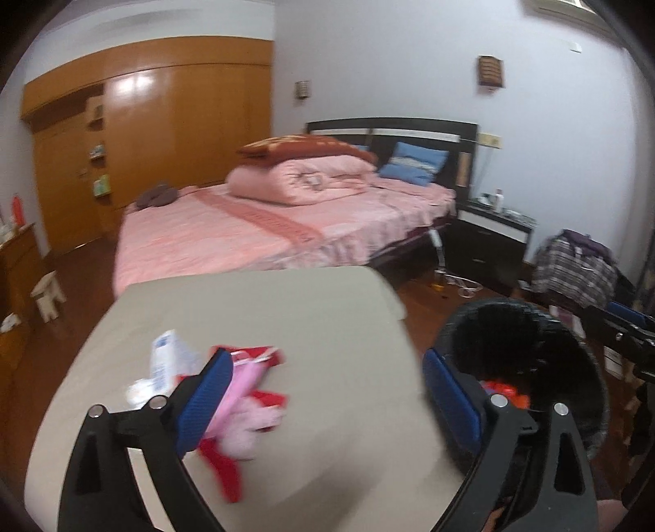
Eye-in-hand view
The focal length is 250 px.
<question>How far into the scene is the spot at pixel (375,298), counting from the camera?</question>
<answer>Its depth is about 0.43m.</answer>
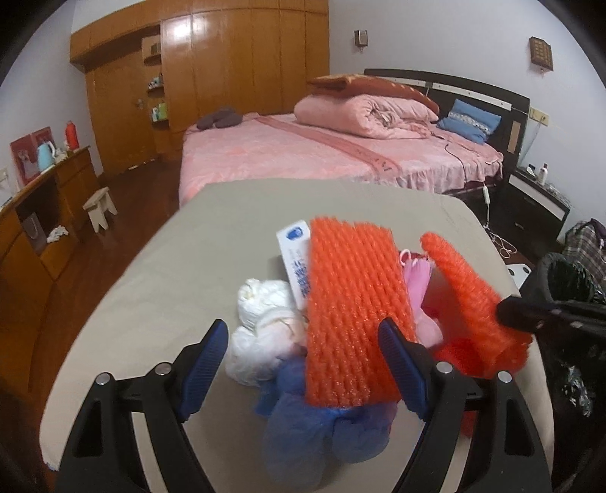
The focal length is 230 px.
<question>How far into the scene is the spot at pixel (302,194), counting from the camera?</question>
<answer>Its depth is about 0.39m.</answer>
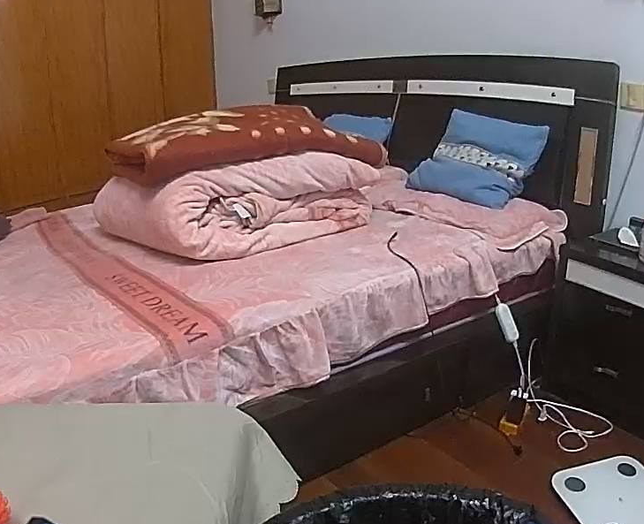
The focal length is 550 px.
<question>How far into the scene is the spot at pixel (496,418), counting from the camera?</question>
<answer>Its depth is about 1.41m.</answer>
